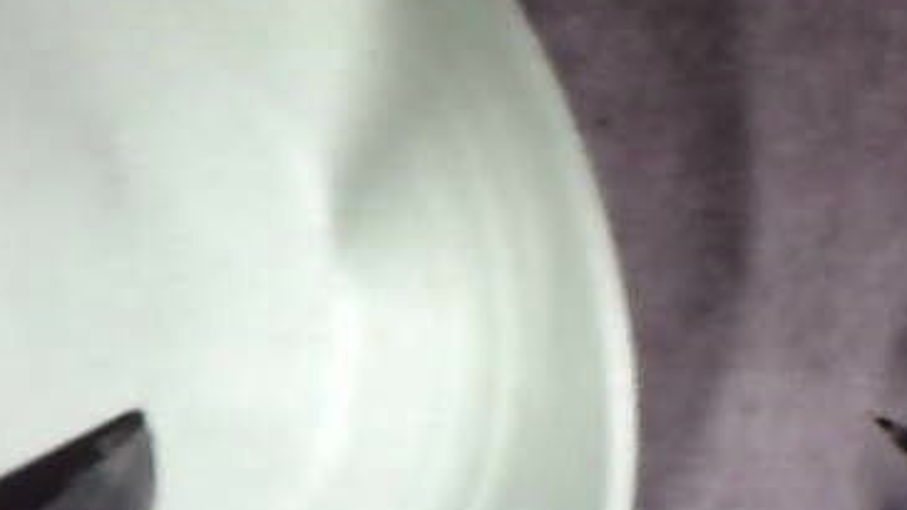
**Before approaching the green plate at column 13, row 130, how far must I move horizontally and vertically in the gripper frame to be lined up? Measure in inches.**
The gripper should go 3.0 inches to the left and 1.0 inches up.

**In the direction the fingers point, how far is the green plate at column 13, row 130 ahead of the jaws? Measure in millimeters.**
48 millimeters in the pointing direction.

